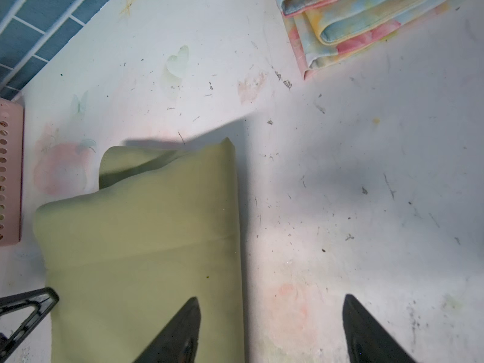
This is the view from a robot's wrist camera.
To line up on the pastel floral skirt at 350,28, the camera view shows the gripper should go up.
From the lens, the olive skirt at 145,236 is about 15.9 centimetres away.
To bring the tool in line with the pastel floral skirt at 350,28, nudge it right.
